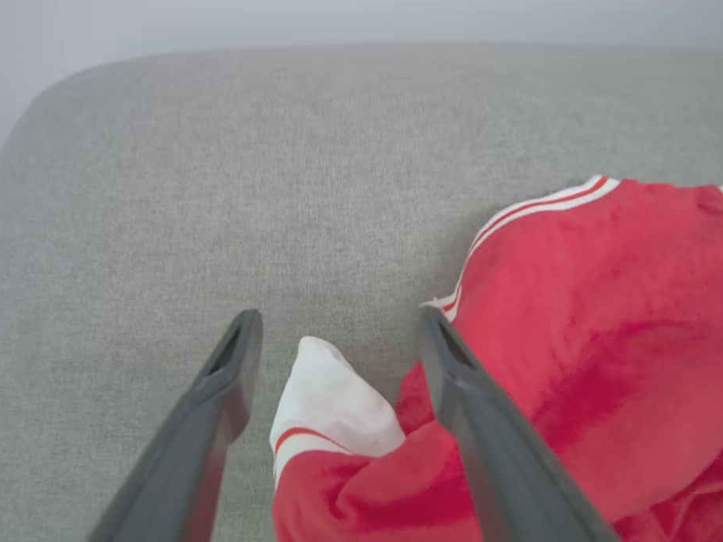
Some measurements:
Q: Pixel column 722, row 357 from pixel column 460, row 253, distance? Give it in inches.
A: About 4.8 in.
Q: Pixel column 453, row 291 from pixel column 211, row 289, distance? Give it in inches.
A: About 5.5 in.
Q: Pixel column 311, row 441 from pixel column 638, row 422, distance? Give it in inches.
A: About 4.6 in.
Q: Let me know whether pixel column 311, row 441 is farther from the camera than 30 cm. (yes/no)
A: No.
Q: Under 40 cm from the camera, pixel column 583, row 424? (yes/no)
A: Yes.
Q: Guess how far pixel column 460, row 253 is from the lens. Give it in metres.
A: About 0.232 m.
